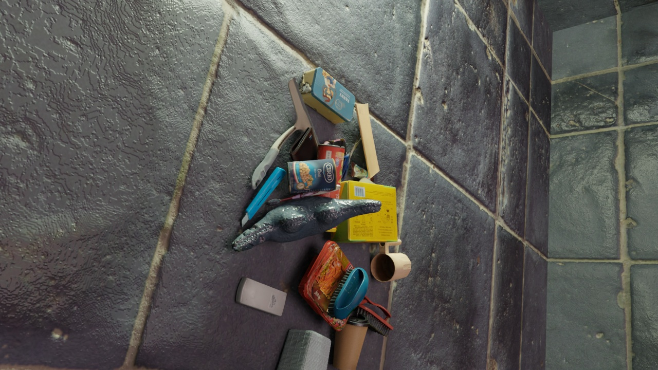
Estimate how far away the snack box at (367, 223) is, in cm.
127.6
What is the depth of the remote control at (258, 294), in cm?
105.2
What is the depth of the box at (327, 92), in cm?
126.1
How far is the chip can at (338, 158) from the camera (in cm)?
118.6
